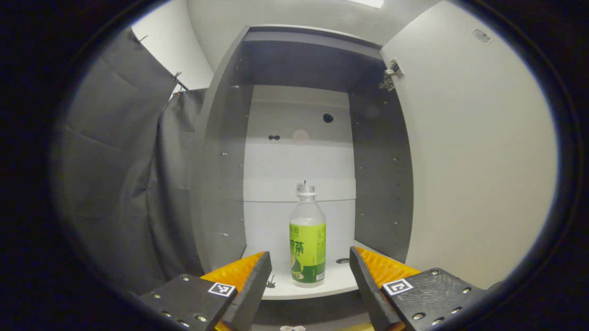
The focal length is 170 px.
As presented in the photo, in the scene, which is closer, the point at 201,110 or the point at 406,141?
the point at 201,110

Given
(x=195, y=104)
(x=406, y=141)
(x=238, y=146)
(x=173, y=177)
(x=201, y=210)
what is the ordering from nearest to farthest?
(x=201, y=210) → (x=406, y=141) → (x=238, y=146) → (x=173, y=177) → (x=195, y=104)

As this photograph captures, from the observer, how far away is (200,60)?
5.659ft

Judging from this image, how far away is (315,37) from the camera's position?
0.30 meters

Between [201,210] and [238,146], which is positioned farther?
[238,146]

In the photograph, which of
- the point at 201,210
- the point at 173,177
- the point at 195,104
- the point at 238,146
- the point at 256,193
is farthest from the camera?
the point at 195,104

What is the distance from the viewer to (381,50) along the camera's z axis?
30.2cm

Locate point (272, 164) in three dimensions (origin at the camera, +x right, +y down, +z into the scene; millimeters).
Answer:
(-68, -3, 512)

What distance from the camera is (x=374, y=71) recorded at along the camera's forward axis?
0.37 m

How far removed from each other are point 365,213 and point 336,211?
0.10 metres

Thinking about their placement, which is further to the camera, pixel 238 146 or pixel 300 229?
pixel 238 146

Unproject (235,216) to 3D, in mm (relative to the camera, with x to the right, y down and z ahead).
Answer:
(-144, 142, 372)

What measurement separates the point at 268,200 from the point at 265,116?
31.3 cm

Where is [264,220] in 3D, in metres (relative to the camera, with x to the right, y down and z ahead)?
(-0.094, 0.189, 0.480)

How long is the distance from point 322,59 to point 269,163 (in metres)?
0.39

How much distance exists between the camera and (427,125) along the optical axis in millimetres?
214

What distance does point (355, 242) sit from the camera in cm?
47.4

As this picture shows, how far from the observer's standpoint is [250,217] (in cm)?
47.6

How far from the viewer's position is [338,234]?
49.9cm

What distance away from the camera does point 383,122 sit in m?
0.37

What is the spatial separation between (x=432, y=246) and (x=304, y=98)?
2.043 ft

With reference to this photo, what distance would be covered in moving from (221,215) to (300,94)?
1.734 ft

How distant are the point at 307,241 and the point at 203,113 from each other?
269mm
